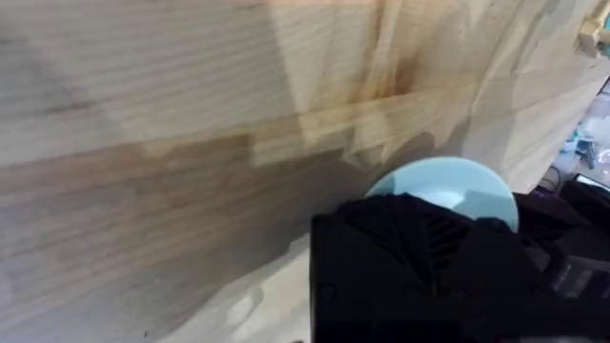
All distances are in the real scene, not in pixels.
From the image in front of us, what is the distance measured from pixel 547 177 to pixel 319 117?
248.1cm

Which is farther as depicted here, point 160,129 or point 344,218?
point 344,218

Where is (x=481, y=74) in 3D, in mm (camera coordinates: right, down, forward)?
(124, -69, 240)

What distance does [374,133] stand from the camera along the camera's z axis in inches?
7.05

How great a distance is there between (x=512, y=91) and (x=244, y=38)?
0.301 metres

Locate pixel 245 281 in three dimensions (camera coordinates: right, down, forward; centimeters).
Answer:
(-2.7, 5.1, 16.7)

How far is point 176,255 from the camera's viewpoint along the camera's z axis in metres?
0.125

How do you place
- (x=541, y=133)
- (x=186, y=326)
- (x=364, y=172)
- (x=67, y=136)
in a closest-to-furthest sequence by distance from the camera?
1. (x=67, y=136)
2. (x=186, y=326)
3. (x=364, y=172)
4. (x=541, y=133)

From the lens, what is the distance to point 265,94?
11.5cm

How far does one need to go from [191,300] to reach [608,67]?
0.875 metres

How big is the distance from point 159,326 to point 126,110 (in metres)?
0.095

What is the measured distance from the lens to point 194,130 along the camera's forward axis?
103 millimetres

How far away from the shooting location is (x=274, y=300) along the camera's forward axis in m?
0.200

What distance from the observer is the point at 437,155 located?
0.265 meters

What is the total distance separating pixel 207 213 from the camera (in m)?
0.125

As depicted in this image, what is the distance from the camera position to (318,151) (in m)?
0.153

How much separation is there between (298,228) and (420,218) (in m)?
0.060

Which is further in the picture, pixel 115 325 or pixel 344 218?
pixel 344 218

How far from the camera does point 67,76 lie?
7.4 cm

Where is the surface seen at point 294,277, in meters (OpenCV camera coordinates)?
(-0.005, 0.060, 0.201)

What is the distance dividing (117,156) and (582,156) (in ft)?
8.550

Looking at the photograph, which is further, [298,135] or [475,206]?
[475,206]

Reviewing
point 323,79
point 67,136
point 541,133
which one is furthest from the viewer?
point 541,133
